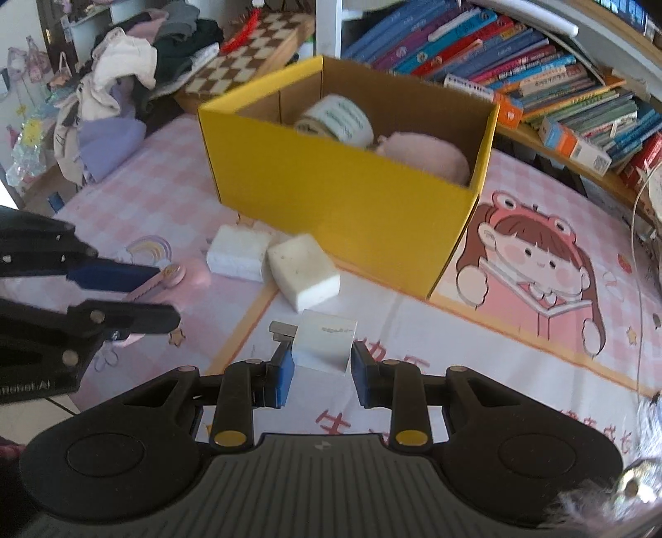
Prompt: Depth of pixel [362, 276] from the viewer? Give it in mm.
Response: 271mm from the camera.

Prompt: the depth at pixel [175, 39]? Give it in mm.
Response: Around 431mm.

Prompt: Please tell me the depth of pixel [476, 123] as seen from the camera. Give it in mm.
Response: About 296mm from the camera.

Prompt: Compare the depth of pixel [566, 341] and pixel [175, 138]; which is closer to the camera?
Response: Pixel [566, 341], it seems.

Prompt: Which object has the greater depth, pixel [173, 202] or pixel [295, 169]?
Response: I'd go with pixel [173, 202].

